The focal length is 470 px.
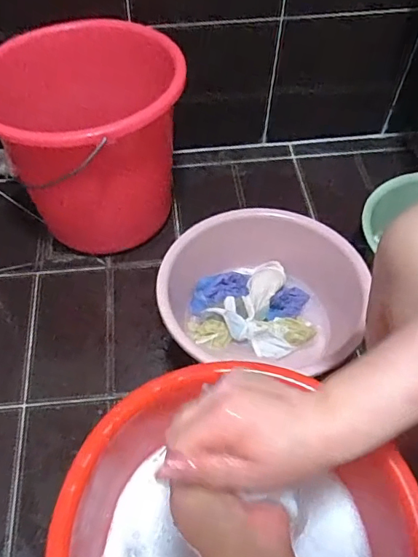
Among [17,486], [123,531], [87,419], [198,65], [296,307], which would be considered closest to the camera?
[123,531]

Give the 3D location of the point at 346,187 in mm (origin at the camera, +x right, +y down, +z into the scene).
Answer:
(332, -213, 1204)

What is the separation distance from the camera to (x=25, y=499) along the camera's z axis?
674 millimetres

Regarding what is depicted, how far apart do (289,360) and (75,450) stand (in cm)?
41.3

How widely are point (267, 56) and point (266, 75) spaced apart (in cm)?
4.4

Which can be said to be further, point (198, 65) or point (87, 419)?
point (198, 65)

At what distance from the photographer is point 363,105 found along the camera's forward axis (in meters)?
1.215

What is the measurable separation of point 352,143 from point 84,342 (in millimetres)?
839

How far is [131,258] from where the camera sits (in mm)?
1012

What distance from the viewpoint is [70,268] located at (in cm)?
98.8

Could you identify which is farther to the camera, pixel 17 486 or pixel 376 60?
pixel 376 60

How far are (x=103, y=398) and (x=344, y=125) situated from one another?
910 mm

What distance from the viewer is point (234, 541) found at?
272 mm

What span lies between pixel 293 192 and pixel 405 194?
28.9cm

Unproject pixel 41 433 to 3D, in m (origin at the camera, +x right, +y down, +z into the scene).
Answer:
(-0.282, 0.262, 0.743)

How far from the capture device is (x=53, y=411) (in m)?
0.770

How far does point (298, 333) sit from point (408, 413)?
54.8 cm

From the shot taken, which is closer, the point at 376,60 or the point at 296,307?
the point at 296,307

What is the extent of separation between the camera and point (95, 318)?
94.6cm

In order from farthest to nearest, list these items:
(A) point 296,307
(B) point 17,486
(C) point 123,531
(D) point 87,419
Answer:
1. (A) point 296,307
2. (D) point 87,419
3. (B) point 17,486
4. (C) point 123,531

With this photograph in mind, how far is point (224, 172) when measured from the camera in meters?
1.181

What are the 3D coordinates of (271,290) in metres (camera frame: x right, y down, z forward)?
(0.116, 0.027, 0.888)

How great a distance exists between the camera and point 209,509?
28.8 cm
